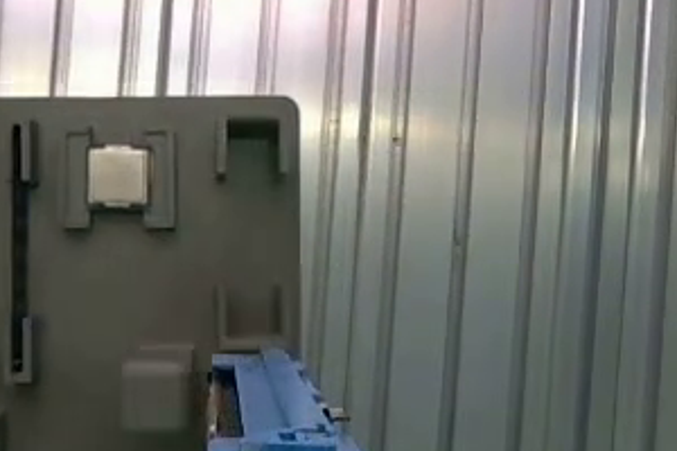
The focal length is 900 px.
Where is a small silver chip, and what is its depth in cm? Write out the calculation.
Location: (118, 165)
Opposite edges: (118, 145), (118, 206)
Span in pixels = 206 − 145 = 61 px
Physical span ≈ 3.4 cm
Depth = focal length × physical span ÷ span in pixels = 900 × 3.4 ÷ 61 = 50.2 cm
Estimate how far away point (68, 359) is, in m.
0.509
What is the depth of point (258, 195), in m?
0.510
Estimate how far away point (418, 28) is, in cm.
52.2
